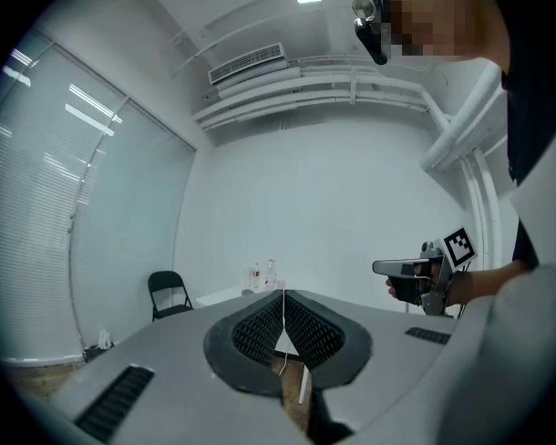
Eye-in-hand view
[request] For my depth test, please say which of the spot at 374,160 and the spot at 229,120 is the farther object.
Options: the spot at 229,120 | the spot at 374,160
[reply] the spot at 229,120
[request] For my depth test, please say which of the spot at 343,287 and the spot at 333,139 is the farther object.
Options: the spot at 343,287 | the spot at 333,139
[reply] the spot at 333,139
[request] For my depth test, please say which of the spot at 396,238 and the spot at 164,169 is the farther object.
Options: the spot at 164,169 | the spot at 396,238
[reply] the spot at 164,169
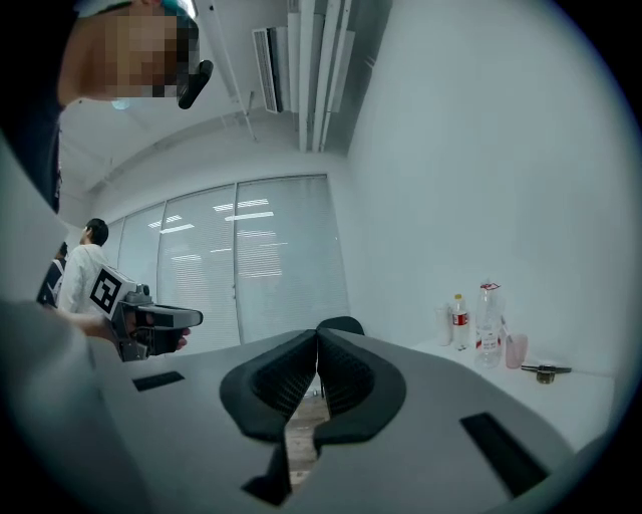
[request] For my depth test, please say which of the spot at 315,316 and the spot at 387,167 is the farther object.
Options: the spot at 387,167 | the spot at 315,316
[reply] the spot at 315,316
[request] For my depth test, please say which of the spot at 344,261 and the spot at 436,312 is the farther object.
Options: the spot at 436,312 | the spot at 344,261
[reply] the spot at 344,261
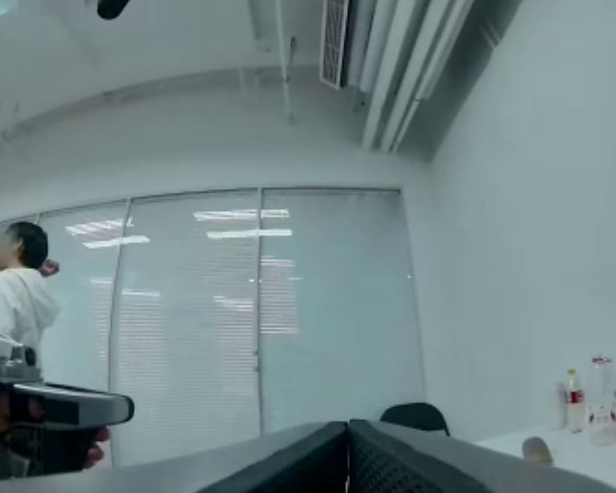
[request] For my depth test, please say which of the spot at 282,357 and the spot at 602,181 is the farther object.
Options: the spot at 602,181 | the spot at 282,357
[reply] the spot at 282,357
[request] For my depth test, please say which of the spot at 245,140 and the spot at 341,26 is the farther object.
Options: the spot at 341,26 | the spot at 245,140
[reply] the spot at 245,140
